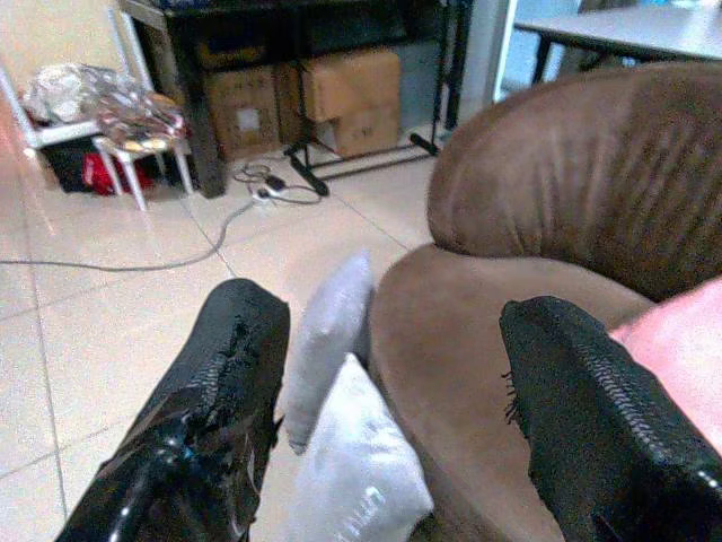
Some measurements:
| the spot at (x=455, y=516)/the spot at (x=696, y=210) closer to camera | spot at (x=455, y=516) |
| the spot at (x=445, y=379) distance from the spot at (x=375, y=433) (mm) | 122 |
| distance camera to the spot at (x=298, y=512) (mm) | 701 |
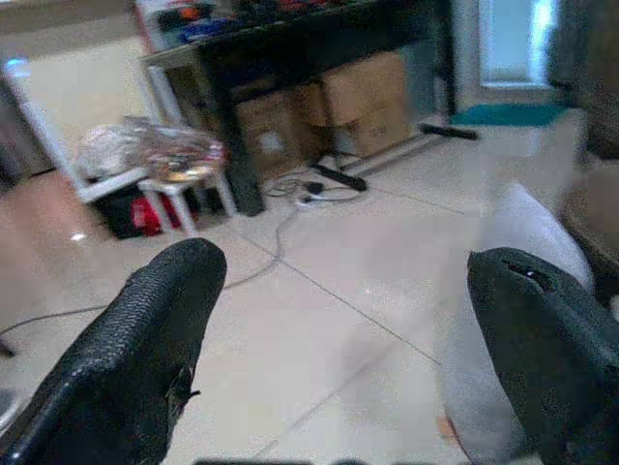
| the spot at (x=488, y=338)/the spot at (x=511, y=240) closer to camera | spot at (x=488, y=338) |
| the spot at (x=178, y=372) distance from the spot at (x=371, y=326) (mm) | 913 |
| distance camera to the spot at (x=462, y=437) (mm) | 644 |
